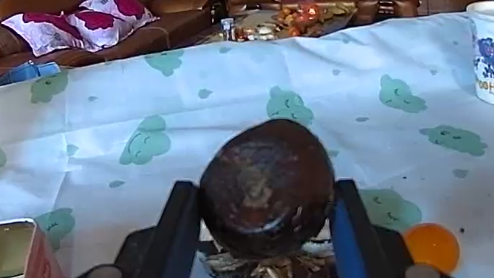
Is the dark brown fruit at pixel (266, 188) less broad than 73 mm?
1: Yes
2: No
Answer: 1
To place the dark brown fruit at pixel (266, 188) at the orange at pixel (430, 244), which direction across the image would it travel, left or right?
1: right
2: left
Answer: 1
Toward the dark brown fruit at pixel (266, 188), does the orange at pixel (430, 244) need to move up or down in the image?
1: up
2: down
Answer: 1
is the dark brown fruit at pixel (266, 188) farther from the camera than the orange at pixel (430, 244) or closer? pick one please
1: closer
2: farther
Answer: 1
